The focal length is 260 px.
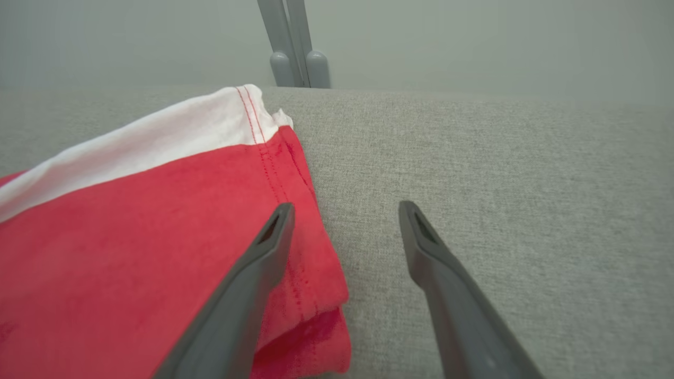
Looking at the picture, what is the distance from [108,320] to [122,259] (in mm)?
27

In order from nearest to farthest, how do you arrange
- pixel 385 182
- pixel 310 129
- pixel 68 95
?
pixel 385 182, pixel 310 129, pixel 68 95

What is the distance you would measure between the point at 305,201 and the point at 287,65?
1.470 ft

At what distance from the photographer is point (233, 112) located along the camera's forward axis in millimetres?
158

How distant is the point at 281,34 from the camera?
45.7cm

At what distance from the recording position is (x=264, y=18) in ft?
1.431

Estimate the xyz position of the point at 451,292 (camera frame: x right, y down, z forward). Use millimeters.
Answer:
(30, 27, 69)

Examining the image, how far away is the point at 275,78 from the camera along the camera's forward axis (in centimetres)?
52.7

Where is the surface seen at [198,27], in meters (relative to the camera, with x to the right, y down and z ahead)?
(-0.252, -0.297, 0.466)

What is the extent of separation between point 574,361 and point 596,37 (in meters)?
0.492

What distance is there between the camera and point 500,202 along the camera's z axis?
0.138 meters

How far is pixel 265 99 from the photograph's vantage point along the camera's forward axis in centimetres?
20.9

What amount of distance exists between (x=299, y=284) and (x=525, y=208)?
12.1 centimetres

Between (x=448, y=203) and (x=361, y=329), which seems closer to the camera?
(x=361, y=329)

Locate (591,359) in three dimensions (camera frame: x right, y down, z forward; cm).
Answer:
(9.9, 6.6, 9.6)

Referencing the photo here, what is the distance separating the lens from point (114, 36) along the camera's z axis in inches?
19.93

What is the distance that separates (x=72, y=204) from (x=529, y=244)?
236 millimetres

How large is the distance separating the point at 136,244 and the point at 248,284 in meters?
0.091

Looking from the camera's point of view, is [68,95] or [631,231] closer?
[631,231]

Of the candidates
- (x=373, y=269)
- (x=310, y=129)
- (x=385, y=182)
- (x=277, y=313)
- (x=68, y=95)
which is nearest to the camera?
(x=277, y=313)

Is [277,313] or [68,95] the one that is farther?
[68,95]

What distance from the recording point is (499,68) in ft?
1.421

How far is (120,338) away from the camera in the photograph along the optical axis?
100mm
